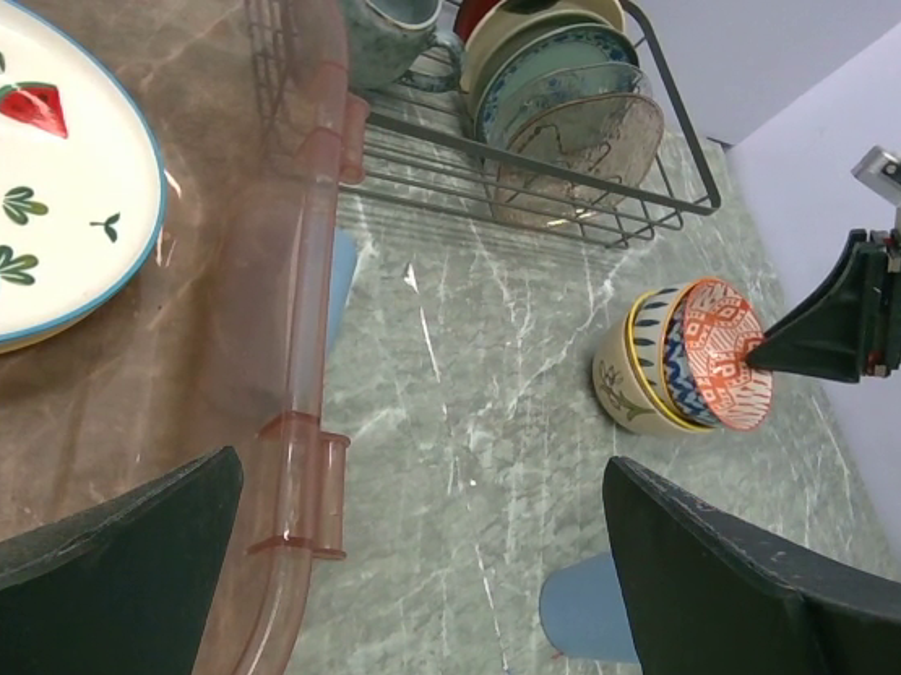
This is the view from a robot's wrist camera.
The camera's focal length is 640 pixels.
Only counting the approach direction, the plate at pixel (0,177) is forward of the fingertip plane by 18.9 centimeters.
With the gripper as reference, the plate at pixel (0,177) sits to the left.
